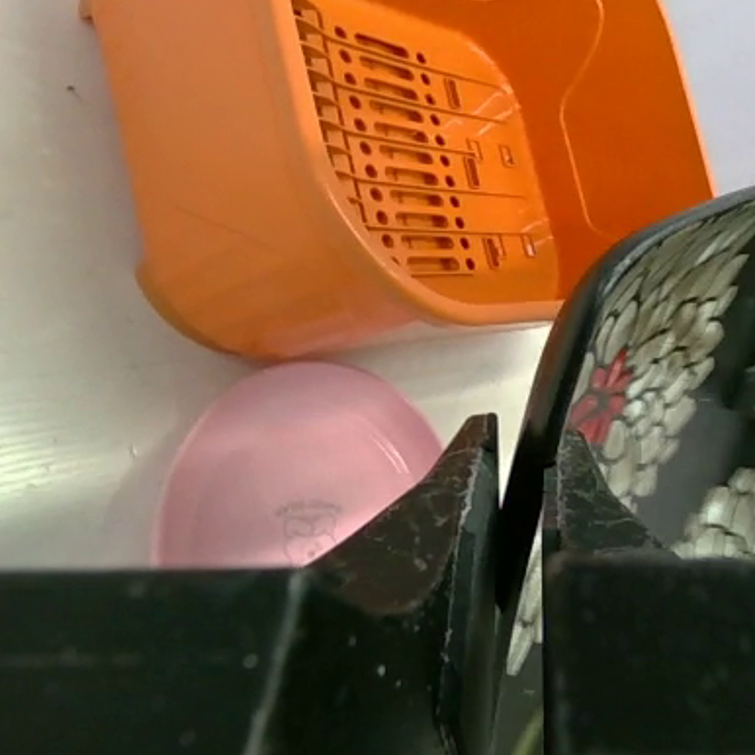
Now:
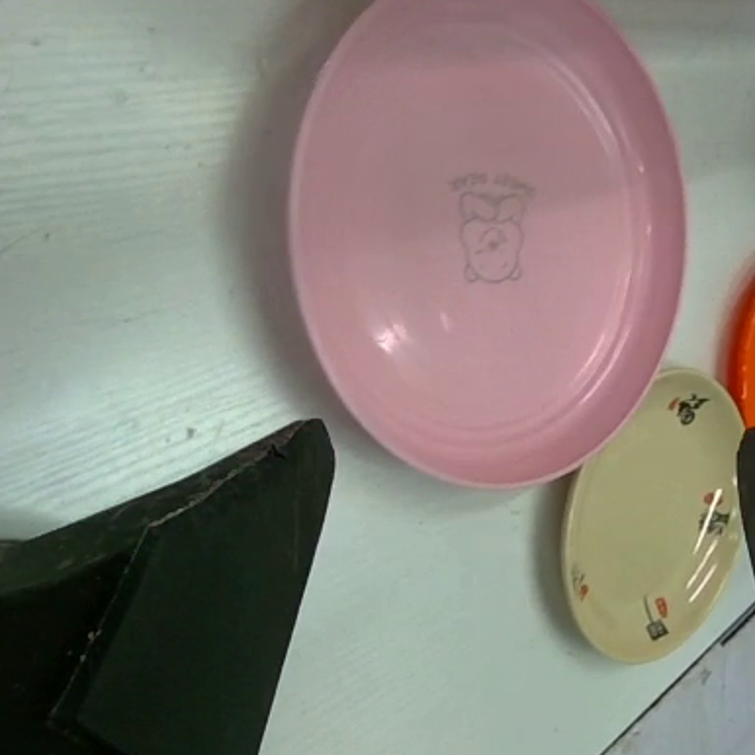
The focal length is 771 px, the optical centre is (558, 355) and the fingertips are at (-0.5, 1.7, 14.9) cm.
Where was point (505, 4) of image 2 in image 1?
[311, 385]
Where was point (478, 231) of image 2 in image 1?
[299, 545]
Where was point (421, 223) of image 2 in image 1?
[254, 546]
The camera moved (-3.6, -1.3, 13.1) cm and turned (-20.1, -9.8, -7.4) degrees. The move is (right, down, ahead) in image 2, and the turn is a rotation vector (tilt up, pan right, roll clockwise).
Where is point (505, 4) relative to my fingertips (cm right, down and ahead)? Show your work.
Match in image 1: (311, 385)
Lens distortion: small
With the camera's turn undone = (311, 385) rotated by (20.1, 9.8, 7.4) degrees = (458, 86)
Parallax in y = 86 - 4 = 82 px
Pixels from centre = 86 - 355 = -269 px
Depth = (focal length * move down - pixels from centre * move ahead) / parallax = (771 * (-1.3) - (-269) * 13.1) / 82 = (-1002.3 - (-3523.9)) / 82 = 2521.6 / 82 = 30.8 cm
Right of the camera = (x - centre x) * depth / focal length = (505 - 558) * 30.8 / 771 = -2.1 cm
Down from the camera = (y - centre y) * depth / focal length = (4 - 355) * 30.8 / 771 = -14.0 cm
From the fingertips = (right, down, depth) - fingertips = (-2.1, -14.0, 30.8) - (-0.5, 1.7, 14.9) = (-1.6, -15.7, 15.9) cm
Is that point where the fingertips would close? no
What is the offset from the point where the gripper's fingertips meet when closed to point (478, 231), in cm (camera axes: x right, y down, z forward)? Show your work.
Match in image 1: (299, 545)
Lens distortion: small
With the camera's turn undone = (299, 545) rotated by (20.1, 9.8, 7.4) degrees = (439, 244)
Parallax in x = 439 - 478 = -39 px
Pixels from centre = 439 - 558 = -119 px
Depth = (focal length * move right - pixels from centre * move ahead) / parallax = (771 * (-3.6) - (-119) * 13.1) / (-39) = (-2775.6 - (-1558.9)) / (-39) = -1216.7 / (-39) = 31.2 cm
Right of the camera = (x - centre x) * depth / focal length = (478 - 558) * 31.2 / 771 = -3.2 cm
Down from the camera = (y - centre y) * depth / focal length = (231 - 355) * 31.2 / 771 = -5.0 cm
From the fingertips = (right, down, depth) - fingertips = (-3.2, -5.0, 31.2) - (-0.5, 1.7, 14.9) = (-2.7, -6.7, 16.3) cm
Is that point where the fingertips would close? no
